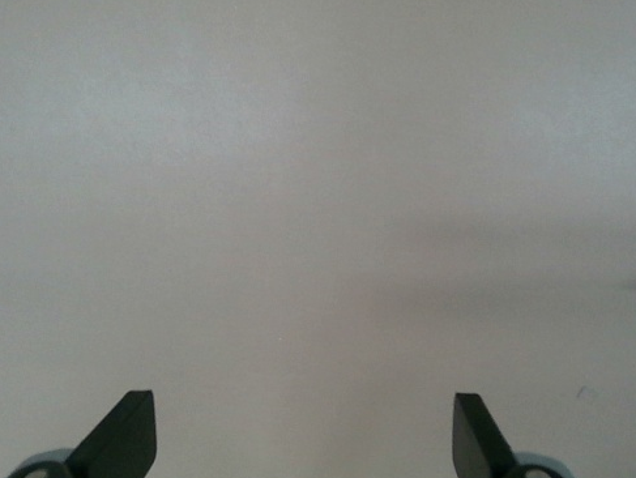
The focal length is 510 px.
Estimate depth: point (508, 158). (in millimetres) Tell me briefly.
Looking through the camera, point (508, 158) is about 625 mm away.

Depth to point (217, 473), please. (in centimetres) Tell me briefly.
From the viewpoint of this photo, point (217, 473) is 70.3 cm away.

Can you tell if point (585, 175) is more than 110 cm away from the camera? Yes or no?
no

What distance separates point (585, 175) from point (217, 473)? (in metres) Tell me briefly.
Between point (585, 175) and point (217, 473), the distance is 0.630 m.

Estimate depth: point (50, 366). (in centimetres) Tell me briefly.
In camera coordinates, point (50, 366) has a depth of 68.2 cm.

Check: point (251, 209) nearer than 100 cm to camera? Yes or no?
yes

